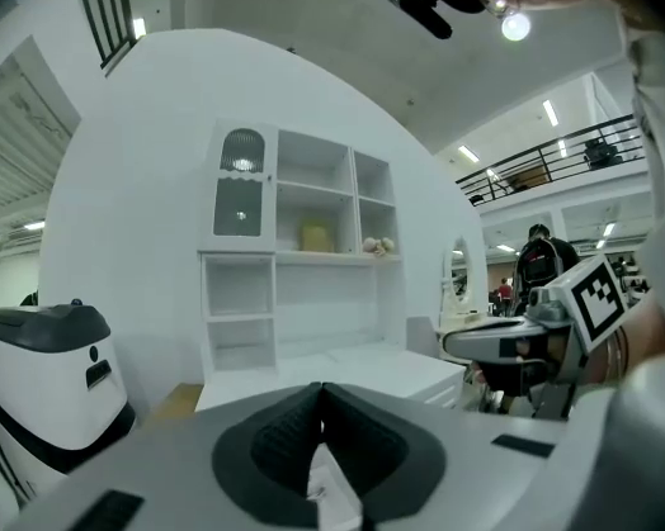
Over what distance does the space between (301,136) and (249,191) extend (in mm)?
437

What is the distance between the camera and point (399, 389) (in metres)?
0.55

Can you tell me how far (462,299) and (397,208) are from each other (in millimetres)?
1218

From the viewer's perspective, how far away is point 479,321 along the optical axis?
1.48m

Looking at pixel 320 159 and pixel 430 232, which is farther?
pixel 430 232

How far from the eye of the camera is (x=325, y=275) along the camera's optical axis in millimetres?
1077

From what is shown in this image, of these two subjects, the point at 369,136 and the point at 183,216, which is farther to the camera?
the point at 369,136

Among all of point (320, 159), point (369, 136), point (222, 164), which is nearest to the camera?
point (222, 164)

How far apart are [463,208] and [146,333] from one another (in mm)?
2849

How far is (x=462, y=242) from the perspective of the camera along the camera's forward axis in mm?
1711

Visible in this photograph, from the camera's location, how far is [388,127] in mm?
1555

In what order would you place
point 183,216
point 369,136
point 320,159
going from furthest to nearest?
point 369,136 > point 320,159 > point 183,216

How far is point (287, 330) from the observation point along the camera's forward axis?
93.4 cm

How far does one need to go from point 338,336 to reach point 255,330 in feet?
1.52

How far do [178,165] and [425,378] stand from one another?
1.54 meters

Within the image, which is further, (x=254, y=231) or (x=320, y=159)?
(x=320, y=159)

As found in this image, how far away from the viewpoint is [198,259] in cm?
60.1

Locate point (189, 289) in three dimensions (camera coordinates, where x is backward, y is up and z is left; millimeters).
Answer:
(-769, -101, 677)

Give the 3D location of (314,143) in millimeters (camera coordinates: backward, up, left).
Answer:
(-942, 649, 89)

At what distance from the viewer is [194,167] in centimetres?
84.3

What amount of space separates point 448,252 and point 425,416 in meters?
1.85

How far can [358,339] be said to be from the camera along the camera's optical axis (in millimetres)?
1103

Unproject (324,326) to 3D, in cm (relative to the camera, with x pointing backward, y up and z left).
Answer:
(-102.7, -33.9, 4.4)
